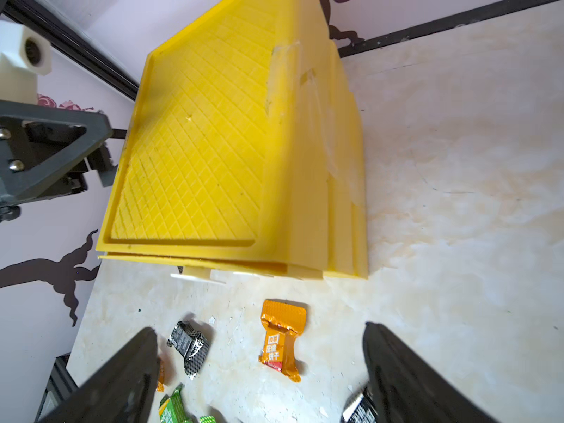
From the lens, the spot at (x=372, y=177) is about 32.7 centimetres away.
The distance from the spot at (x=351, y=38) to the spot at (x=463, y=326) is 41.8 centimetres.
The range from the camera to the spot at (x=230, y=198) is 13.6 centimetres.
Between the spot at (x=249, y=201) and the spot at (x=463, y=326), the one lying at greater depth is the spot at (x=463, y=326).
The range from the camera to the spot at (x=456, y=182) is 28.3 centimetres.
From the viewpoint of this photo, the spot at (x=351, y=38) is 41.1 centimetres away.
